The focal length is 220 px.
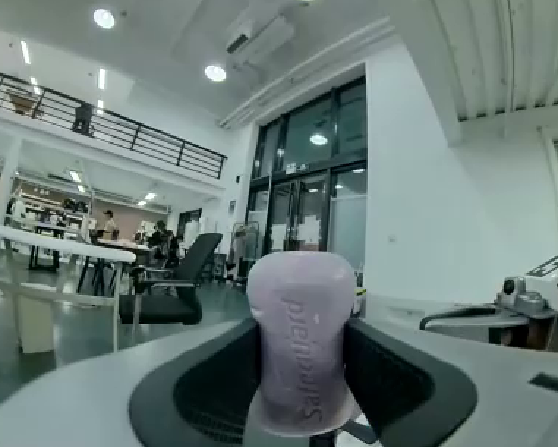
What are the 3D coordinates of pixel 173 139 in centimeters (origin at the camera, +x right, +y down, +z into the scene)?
(-293.1, -225.5, 564.1)

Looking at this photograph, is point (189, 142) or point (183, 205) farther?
point (183, 205)

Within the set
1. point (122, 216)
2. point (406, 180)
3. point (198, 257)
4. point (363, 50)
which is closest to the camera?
point (198, 257)

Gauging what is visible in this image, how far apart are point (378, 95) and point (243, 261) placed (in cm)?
444.7

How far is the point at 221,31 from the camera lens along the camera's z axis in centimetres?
399.6

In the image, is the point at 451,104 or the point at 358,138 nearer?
the point at 451,104

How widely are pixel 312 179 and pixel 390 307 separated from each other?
2.758m

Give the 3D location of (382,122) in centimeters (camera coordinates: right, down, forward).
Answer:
(155.2, -153.9, 292.6)

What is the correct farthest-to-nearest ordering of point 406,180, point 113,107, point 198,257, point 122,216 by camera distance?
point 122,216 > point 113,107 > point 406,180 > point 198,257

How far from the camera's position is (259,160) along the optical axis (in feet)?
19.208

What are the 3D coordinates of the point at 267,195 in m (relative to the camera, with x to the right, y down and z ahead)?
(-0.283, -0.659, 5.217)

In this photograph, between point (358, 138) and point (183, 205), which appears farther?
point (183, 205)

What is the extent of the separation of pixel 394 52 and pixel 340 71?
1157 millimetres

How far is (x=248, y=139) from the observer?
5916 millimetres

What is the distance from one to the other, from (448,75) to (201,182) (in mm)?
5824

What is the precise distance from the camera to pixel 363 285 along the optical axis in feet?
9.051

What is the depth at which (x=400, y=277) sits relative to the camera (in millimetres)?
2430

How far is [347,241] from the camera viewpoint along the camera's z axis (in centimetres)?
348.2

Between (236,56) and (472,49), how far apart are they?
4.782 metres

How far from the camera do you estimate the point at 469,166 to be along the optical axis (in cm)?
198.8

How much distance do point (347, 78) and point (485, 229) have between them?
12.623 ft

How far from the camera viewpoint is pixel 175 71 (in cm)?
503.4

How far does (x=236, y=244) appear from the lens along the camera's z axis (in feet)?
17.020
